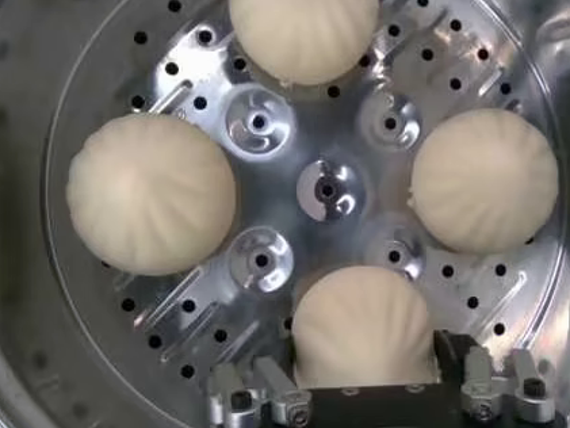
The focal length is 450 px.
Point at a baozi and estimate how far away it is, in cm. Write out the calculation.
Pixel: (360, 318)
Edge pixels: (291, 330), (430, 322)
Apparent span = √((430 − 291)² + (330 − 322)²) = 139 px
Actual span ≈ 7.2 cm
Distance = focal length × actual span ÷ apparent span = 450 × 7.2 ÷ 139 = 23.3 cm
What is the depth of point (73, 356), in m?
0.201
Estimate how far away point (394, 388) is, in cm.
16.3
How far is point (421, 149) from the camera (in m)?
0.228
